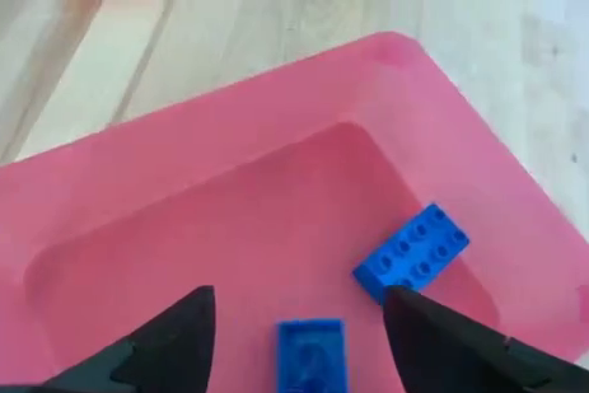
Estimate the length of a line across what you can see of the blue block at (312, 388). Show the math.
Actual size ~ 3.2 cm
Edges: (279, 388), (346, 388)
Size in the image = 346 - 279 = 67 px
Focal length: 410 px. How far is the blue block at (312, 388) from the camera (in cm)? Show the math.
Depth = focal length * actual size / size in the image = 410 * 3.2 / 67 = 19.6 cm
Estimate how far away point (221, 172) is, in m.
0.250
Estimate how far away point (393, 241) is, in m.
0.231
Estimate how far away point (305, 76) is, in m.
0.217
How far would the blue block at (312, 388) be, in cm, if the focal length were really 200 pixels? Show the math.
Depth = focal length * actual size / size in the image = 200 * 3.2 / 67 = 9.6 cm
